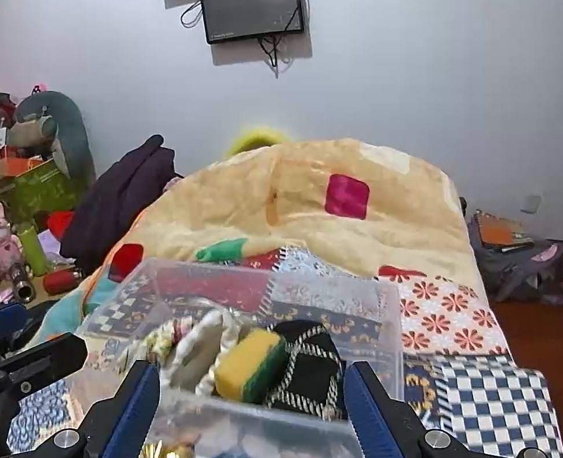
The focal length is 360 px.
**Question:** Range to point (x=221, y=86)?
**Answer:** about 4.8 feet

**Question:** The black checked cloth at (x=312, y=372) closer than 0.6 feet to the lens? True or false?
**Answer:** false

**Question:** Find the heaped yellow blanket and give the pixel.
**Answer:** (x=317, y=205)

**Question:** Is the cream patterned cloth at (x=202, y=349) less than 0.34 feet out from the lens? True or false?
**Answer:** false

